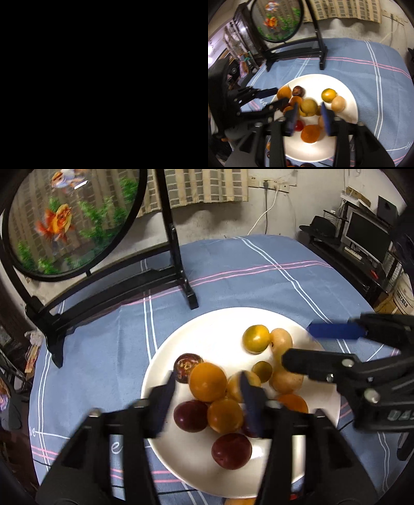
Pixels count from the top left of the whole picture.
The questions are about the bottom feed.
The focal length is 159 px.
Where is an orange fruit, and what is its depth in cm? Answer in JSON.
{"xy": [207, 382], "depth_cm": 16.3}
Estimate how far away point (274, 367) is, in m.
0.190
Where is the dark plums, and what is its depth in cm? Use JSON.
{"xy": [231, 450], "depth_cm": 11.8}
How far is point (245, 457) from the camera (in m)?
0.117
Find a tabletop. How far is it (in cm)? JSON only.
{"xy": [233, 272], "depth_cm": 32.8}
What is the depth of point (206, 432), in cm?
16.2
